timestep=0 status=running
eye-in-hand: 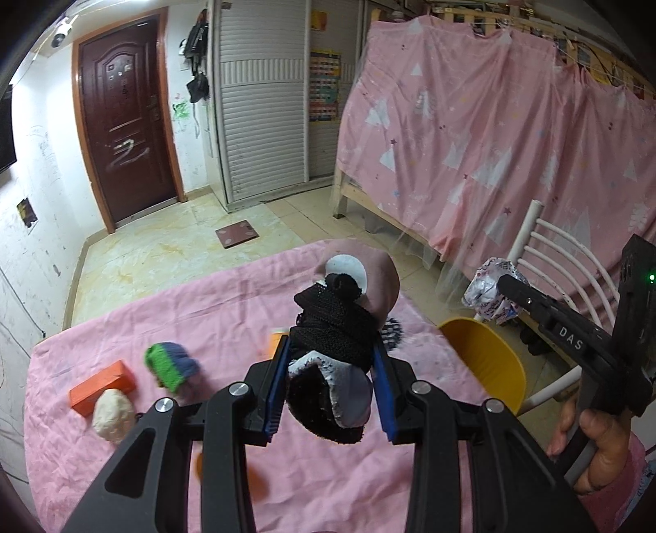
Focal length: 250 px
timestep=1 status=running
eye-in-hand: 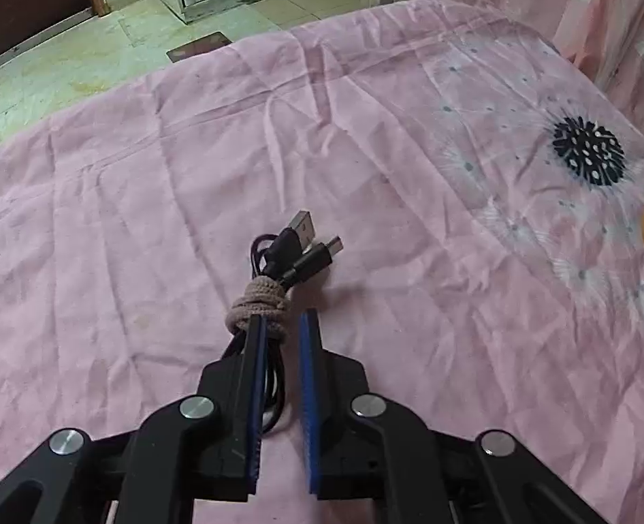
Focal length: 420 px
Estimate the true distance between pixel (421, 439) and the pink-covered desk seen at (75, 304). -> ~14.4 cm.
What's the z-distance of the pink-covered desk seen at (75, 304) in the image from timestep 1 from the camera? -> ~15.1 cm.
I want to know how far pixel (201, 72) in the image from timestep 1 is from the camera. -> ~21.1 cm.
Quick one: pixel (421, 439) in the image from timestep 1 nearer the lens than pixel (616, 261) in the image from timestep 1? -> Yes.
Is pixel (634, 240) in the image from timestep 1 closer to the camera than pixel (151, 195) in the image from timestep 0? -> Yes.
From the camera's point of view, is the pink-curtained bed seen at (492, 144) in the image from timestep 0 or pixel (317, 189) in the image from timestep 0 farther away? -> Pixel (317, 189) in the image from timestep 0.
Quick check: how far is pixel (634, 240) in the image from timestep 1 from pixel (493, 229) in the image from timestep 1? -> ~7.9 cm.
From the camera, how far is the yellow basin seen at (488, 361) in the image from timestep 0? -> ~41.2 cm.
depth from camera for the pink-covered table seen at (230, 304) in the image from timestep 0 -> ~27.3 cm.
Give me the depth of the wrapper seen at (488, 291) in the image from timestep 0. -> ~20.2 cm.
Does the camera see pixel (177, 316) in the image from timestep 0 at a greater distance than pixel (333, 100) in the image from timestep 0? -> No.
